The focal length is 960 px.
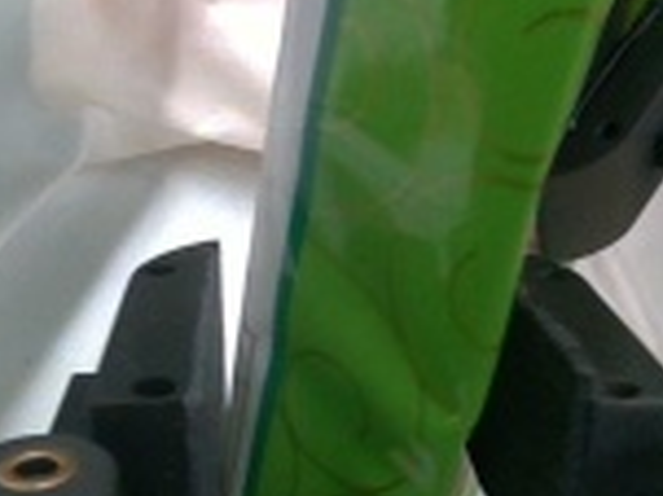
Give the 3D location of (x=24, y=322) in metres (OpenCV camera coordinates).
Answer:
(-0.086, 0.021, 0.263)

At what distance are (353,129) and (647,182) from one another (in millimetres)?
75

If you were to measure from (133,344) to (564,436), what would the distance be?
0.134 feet

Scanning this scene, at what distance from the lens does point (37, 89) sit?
0.278m

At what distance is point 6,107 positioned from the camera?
0.861ft

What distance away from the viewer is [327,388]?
0.092 meters

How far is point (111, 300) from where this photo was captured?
0.277 m

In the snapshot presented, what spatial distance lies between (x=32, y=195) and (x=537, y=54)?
0.676 feet

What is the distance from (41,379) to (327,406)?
0.180 m

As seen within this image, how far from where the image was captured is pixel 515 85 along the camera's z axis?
7.9 centimetres

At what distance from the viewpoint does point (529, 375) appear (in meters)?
0.092

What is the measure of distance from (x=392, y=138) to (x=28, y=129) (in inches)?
8.11

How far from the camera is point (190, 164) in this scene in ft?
1.042

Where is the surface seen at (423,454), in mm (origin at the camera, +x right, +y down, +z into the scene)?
(9, 20, 92)

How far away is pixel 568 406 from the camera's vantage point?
82mm

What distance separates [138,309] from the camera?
3.89 inches

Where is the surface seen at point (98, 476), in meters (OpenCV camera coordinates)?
(-0.018, 0.018, 0.072)
